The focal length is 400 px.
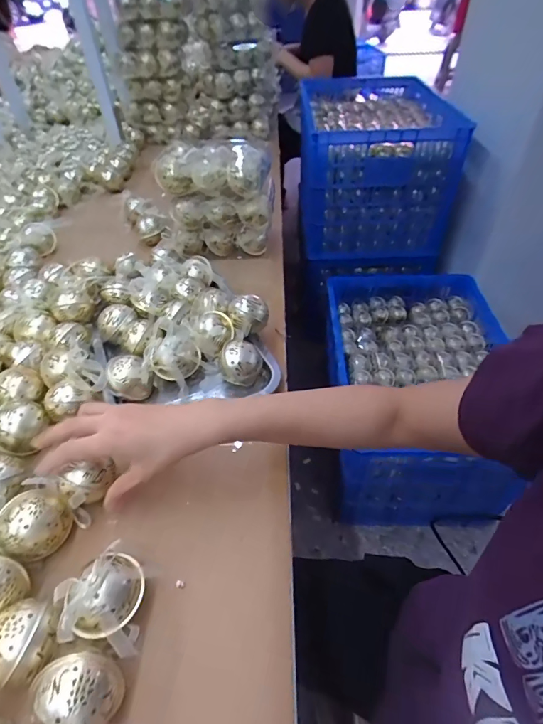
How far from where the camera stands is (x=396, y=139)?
46.48 inches

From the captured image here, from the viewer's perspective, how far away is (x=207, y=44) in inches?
42.11

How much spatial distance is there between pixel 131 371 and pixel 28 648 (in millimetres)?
265

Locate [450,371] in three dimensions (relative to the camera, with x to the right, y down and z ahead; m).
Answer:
(0.504, 0.027, 1.124)

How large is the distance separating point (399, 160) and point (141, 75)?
775 mm

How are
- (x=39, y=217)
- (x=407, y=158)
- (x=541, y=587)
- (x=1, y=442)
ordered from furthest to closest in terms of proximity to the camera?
(x=407, y=158) > (x=39, y=217) > (x=1, y=442) > (x=541, y=587)

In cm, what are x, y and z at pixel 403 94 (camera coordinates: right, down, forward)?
(54.2, -109.7, 163.8)

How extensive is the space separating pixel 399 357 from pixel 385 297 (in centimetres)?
28.4

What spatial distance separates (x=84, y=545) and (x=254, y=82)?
1.280 metres

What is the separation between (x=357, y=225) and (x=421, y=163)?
269 mm

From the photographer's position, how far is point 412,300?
4.437 ft

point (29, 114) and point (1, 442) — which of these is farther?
point (29, 114)

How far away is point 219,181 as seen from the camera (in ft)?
2.055

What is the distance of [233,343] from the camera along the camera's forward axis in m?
0.493

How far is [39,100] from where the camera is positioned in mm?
1265

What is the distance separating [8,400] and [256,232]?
0.457 metres

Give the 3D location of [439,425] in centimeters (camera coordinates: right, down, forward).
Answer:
(15.5, 5.9, 36.8)

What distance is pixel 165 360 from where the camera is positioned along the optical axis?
482mm

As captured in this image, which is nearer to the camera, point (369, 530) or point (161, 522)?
point (161, 522)

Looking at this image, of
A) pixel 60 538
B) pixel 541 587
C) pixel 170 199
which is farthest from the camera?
pixel 170 199

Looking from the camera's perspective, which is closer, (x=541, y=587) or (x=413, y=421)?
(x=541, y=587)

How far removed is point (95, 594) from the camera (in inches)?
12.00

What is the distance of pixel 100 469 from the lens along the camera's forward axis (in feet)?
1.283
